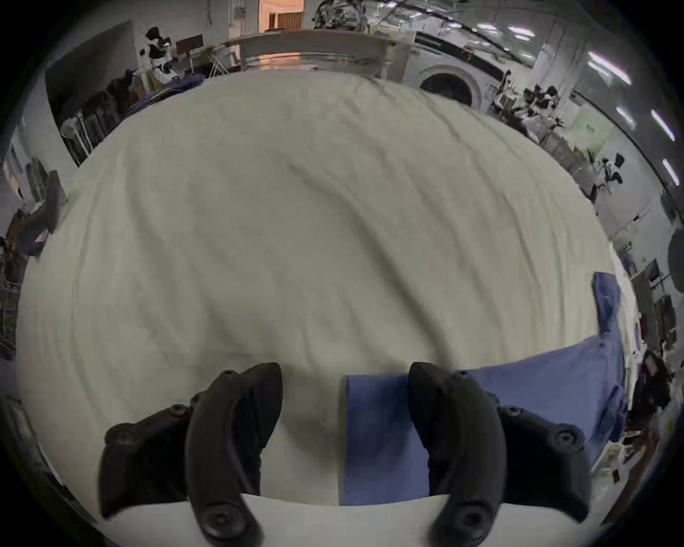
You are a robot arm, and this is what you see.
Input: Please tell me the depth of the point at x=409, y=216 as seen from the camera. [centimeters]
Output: 16.3 cm
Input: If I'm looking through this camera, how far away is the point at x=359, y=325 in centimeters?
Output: 12.0 cm
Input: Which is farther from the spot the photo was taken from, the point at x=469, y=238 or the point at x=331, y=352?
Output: The point at x=469, y=238
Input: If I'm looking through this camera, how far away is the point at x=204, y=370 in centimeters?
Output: 9.5 cm
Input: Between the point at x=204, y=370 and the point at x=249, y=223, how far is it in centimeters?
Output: 10.5 cm
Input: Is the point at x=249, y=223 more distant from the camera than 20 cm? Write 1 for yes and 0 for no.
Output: 0
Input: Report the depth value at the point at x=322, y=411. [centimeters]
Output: 10.1 cm
